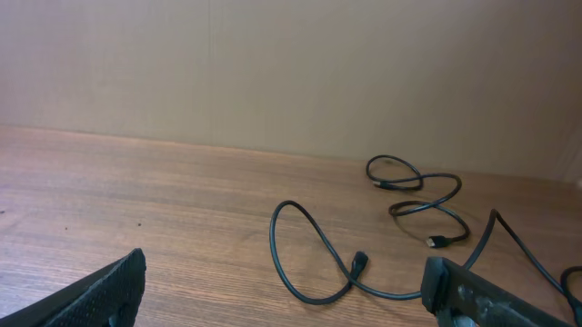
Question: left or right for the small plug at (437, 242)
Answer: right

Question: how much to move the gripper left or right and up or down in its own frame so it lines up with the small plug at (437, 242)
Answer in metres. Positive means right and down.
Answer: 0.198, 0.186

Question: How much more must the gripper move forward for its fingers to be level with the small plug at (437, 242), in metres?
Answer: 0.241

